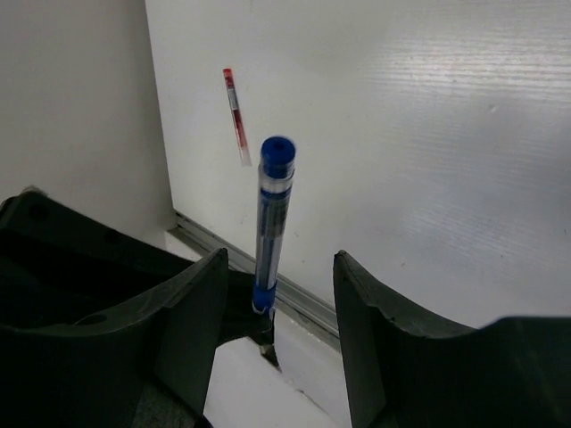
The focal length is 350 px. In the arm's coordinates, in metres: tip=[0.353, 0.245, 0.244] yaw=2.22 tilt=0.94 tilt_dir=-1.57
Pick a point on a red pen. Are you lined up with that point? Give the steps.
Red pen: at (236, 116)
Spot straight below the gripper: (486, 171)
Gap right in the image ≈ -0.347 m
Gap up in the image ≈ 0.021 m
Image right, in the arm's axes = (cos(yaw), sin(yaw)) = (cos(2.22), sin(2.22)) = (-0.605, 0.797)
Image up, in the arm's axes = (-sin(yaw), cos(yaw)) = (-0.797, -0.605)
Move = gap right × image right + gap up × image up = -0.347 × (-0.605, 0.797) + 0.021 × (-0.797, -0.605) = (0.193, -0.289) m
Goal = tip + move = (0.353, 0.245) + (0.193, -0.289) = (0.546, -0.044) m
Distance to move = √(0.193² + (-0.289)²) = 0.348 m
Lined up (within 0.02 m)? 0.348 ≥ 0.02, so no
